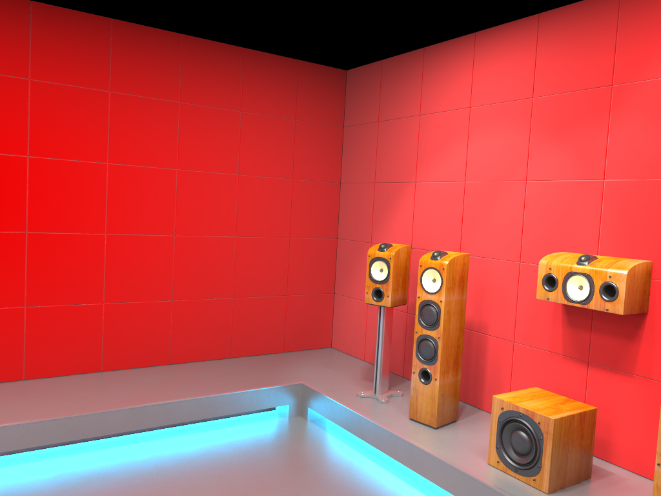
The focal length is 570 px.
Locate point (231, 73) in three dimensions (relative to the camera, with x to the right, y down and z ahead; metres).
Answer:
(-0.78, -1.36, 4.49)

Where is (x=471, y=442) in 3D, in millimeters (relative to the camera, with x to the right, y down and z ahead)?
(794, 1093, 3224)

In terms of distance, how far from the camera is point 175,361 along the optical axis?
14.6 feet

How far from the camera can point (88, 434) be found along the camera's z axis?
11.0 ft

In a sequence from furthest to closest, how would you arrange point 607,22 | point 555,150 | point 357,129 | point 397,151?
1. point 357,129
2. point 397,151
3. point 555,150
4. point 607,22

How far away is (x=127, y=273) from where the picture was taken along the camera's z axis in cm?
418

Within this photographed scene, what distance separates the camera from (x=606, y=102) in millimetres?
3073

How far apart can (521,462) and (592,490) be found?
1.13 feet

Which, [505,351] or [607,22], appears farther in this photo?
[505,351]

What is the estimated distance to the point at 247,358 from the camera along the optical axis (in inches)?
186

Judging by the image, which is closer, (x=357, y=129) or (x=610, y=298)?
(x=610, y=298)

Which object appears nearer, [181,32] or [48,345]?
[48,345]

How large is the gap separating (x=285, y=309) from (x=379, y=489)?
6.84 feet

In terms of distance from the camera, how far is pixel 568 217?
128 inches

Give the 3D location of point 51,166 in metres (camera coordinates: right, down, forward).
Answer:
(-1.87, -0.55, 3.85)

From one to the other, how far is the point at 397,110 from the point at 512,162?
48.8 inches

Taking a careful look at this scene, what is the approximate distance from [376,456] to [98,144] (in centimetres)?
280

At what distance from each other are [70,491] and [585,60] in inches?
141

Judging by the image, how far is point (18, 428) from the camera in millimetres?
3144

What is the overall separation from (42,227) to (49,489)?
5.64ft

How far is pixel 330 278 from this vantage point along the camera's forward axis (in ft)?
17.0

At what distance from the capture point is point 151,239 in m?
4.25

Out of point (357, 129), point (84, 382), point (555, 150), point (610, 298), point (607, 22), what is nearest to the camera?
point (610, 298)
